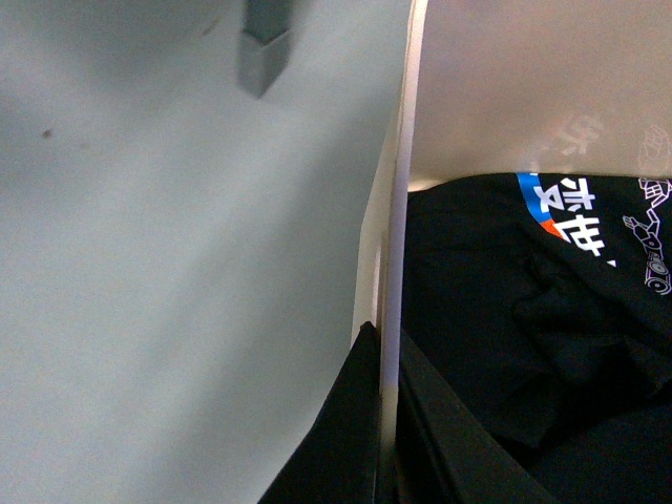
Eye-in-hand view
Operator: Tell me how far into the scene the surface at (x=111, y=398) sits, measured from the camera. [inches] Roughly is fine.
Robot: The depth is 13 inches.
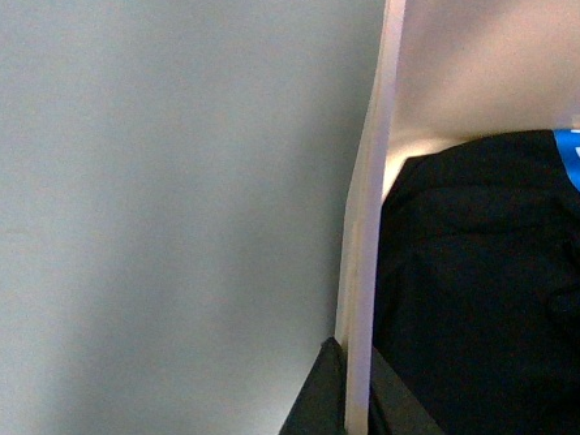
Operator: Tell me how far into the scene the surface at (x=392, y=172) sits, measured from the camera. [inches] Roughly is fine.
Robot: The depth is 11 inches.
